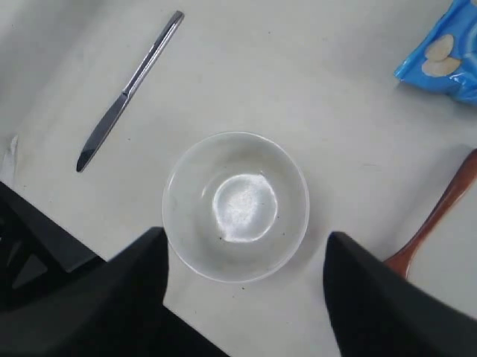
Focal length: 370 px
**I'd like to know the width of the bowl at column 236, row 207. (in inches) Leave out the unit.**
4.9

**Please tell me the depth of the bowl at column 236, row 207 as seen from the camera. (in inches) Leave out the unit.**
13.9

